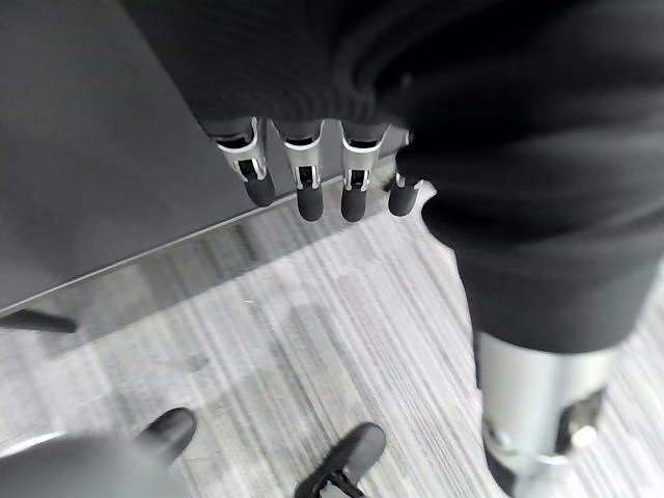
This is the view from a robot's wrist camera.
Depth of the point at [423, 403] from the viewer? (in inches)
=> The range from the camera to the point at [423, 403] is 24.5 inches.
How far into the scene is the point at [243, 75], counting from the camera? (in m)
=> The z-distance from the camera to the point at [243, 75] is 0.067 meters.
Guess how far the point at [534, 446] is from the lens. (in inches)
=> The point at [534, 446] sits 4.0 inches from the camera.
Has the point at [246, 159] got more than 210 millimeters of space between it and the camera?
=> no
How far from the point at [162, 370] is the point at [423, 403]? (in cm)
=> The estimated distance from the point at [162, 370] to the point at [423, 403] is 47.0 centimeters.
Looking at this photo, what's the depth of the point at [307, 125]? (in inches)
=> The camera is separated from the point at [307, 125] by 4.8 inches.
